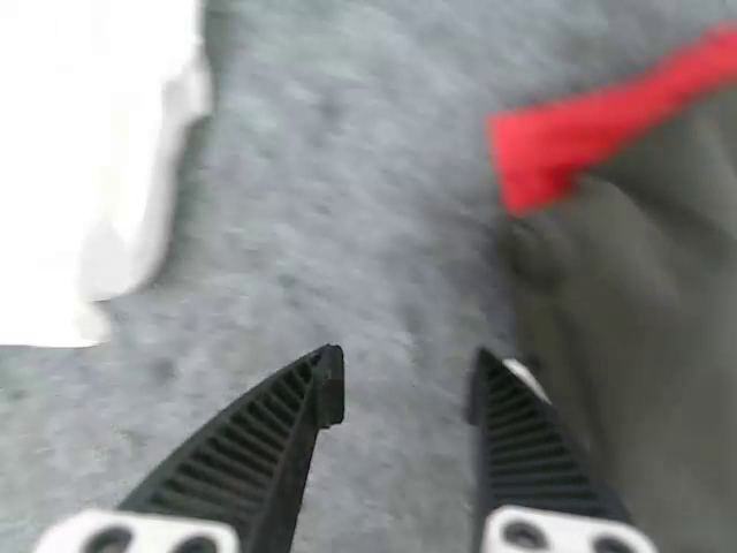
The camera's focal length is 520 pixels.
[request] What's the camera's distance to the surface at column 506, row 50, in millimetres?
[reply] 186
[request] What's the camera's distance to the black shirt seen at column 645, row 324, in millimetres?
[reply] 124
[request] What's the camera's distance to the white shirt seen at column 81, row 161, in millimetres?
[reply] 179
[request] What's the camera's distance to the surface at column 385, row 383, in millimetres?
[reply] 194
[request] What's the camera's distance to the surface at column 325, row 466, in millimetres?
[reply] 195
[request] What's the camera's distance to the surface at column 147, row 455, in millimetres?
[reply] 191
